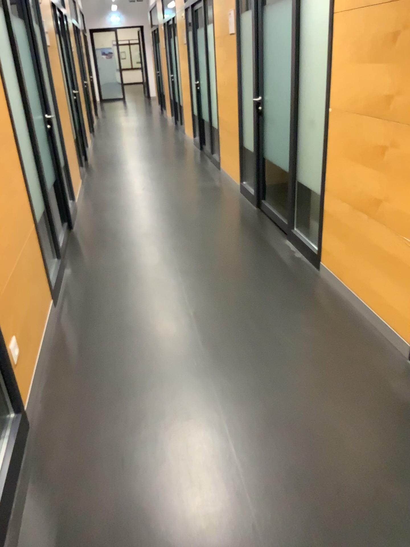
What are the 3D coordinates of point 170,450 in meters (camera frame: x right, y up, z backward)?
(-0.13, -0.72, -1.81)

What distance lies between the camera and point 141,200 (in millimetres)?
4980

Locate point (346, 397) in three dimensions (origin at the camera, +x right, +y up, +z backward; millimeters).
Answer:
(626, -573, -2023)

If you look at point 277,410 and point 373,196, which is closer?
point 277,410

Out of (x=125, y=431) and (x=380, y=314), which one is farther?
(x=380, y=314)

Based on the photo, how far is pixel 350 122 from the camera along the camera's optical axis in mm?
2469

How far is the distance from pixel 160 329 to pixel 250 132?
282 centimetres

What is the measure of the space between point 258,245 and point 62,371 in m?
1.91

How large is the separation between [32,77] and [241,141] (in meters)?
2.29

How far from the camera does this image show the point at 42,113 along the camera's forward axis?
364 centimetres

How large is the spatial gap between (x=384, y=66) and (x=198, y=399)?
5.71 feet

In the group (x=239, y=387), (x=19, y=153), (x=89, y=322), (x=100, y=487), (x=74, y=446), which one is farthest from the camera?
(x=89, y=322)

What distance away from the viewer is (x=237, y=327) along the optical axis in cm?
261

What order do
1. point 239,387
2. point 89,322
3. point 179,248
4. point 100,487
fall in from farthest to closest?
point 179,248 → point 89,322 → point 239,387 → point 100,487

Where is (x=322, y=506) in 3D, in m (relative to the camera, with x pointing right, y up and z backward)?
(0.40, -0.81, -1.55)

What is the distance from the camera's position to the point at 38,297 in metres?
2.20

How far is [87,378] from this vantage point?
2266 millimetres

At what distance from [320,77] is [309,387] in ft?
6.18

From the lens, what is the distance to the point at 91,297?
3.06 metres

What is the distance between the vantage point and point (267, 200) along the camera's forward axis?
15.2 feet

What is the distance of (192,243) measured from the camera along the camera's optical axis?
380cm

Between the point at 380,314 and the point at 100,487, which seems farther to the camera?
the point at 380,314

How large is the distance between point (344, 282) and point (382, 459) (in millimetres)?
1299
